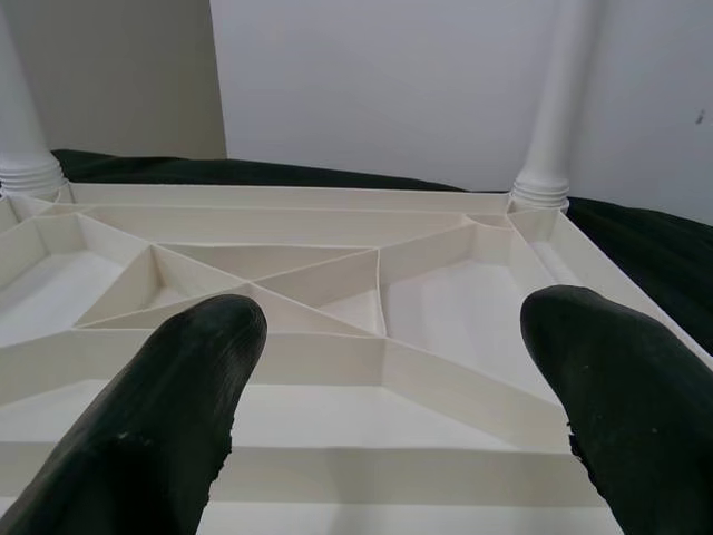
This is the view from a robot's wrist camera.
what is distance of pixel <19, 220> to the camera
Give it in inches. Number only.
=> 14.5
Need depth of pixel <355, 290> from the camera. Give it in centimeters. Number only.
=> 29.3
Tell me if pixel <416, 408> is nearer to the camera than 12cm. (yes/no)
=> No.
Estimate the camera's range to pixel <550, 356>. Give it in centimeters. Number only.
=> 9.0
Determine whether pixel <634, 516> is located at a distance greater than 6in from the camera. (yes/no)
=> No.
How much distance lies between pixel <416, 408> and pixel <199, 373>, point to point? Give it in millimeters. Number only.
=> 153
